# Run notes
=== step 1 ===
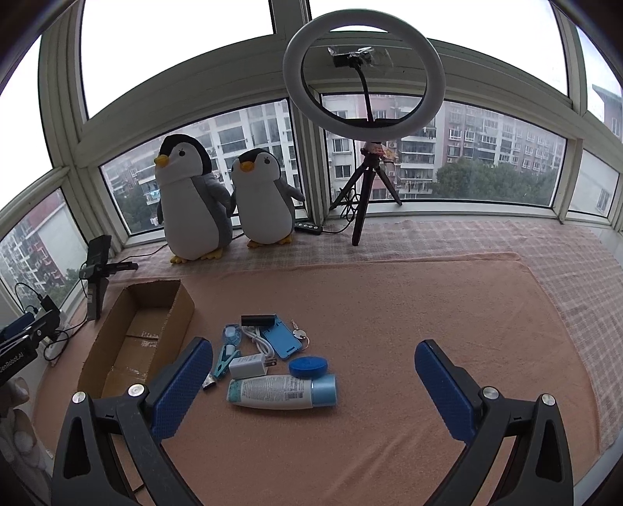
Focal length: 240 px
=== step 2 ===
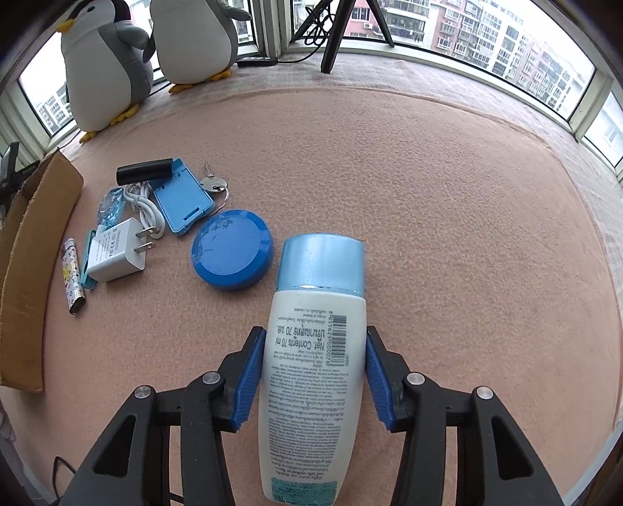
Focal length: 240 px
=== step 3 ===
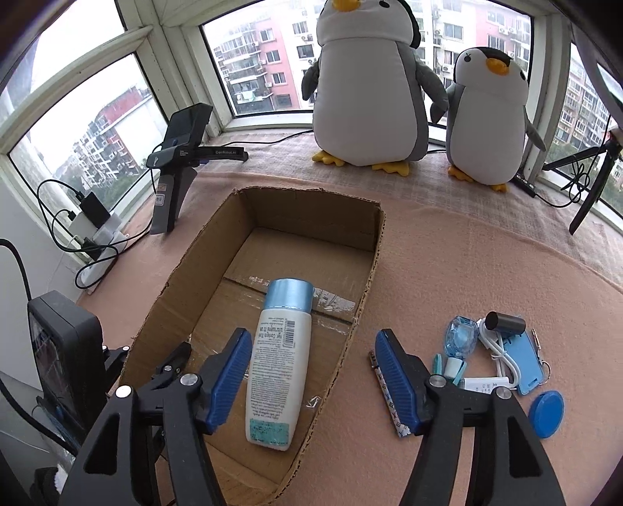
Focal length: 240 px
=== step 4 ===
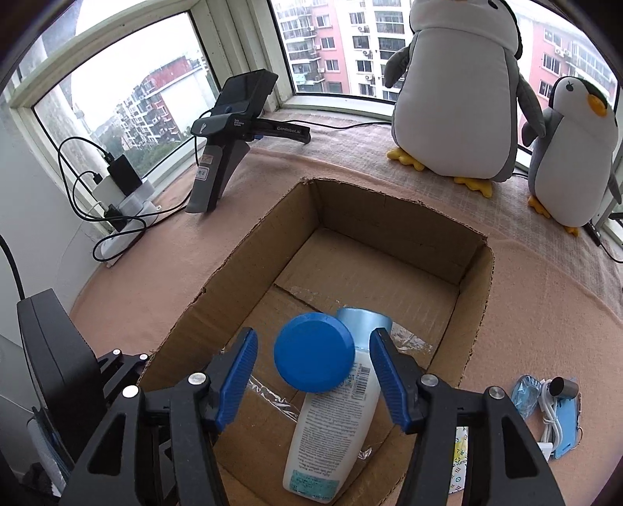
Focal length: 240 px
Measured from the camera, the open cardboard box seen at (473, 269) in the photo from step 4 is 15.7 centimetres away.
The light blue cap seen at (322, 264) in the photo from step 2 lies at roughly 10.1 centimetres from the camera.
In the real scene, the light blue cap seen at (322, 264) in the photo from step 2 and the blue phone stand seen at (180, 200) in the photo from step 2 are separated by 12.5 centimetres, point to point.
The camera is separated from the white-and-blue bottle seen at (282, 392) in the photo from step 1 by 26.1 centimetres.
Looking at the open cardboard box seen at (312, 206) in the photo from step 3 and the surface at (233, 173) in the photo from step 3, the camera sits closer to the open cardboard box seen at (312, 206) in the photo from step 3.
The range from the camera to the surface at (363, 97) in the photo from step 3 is 24.5 centimetres.
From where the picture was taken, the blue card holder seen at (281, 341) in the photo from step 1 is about 34.3 centimetres away.
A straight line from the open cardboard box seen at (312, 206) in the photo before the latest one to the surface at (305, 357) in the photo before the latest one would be 14.2 centimetres long.
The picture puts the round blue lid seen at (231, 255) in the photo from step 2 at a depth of 12.8 centimetres.
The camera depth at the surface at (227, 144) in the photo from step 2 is 18.4 centimetres.
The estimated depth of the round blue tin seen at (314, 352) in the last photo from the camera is 12.3 centimetres.
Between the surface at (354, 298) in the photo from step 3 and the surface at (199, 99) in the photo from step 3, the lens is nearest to the surface at (354, 298) in the photo from step 3.
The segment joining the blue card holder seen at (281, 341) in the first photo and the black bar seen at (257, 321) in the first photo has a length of 4.8 centimetres.
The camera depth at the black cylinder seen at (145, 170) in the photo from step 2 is 14.8 centimetres.
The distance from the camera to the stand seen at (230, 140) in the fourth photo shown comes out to 27.4 centimetres.
